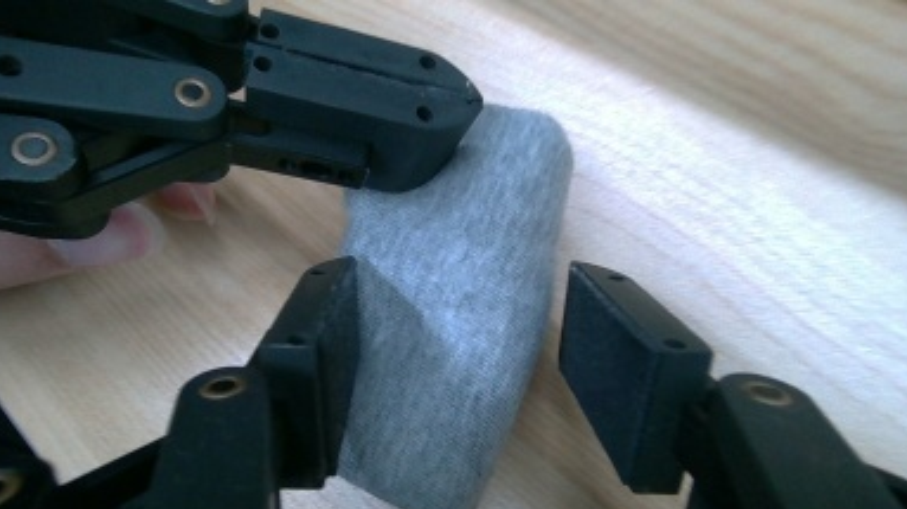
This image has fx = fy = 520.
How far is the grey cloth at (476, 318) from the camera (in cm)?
8.7
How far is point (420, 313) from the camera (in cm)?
8.4
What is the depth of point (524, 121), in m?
0.09
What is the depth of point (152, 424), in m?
0.14
